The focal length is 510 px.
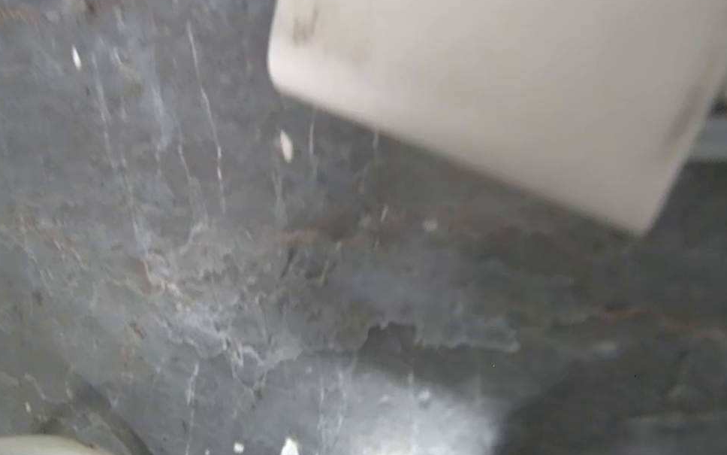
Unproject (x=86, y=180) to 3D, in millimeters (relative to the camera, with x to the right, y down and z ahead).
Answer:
(-81, -13, 140)

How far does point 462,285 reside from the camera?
100 mm

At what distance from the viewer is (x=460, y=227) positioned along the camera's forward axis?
9.8cm

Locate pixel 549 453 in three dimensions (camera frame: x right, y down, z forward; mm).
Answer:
(34, 39, 98)

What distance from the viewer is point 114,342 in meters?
0.14

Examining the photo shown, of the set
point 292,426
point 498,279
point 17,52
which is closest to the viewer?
point 498,279

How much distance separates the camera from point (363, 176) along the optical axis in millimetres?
105

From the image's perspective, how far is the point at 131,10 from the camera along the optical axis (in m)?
0.12

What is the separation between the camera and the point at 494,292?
0.319 ft

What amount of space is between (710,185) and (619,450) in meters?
0.04

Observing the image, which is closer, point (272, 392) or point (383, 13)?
point (383, 13)

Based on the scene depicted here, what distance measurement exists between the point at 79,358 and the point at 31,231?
0.04m

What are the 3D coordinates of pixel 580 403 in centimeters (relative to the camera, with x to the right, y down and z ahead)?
(3.8, 3.0, 9.4)

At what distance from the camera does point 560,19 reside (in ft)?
0.21

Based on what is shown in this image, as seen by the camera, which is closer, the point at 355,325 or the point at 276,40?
the point at 276,40

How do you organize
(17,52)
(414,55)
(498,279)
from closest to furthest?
(414,55) → (498,279) → (17,52)

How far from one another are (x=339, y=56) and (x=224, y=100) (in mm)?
50

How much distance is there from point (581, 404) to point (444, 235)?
0.04 meters

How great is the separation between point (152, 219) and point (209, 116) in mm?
33

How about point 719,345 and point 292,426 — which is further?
point 292,426

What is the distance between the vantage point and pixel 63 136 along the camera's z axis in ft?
0.47

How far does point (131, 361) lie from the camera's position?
0.471 ft

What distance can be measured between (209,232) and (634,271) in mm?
92
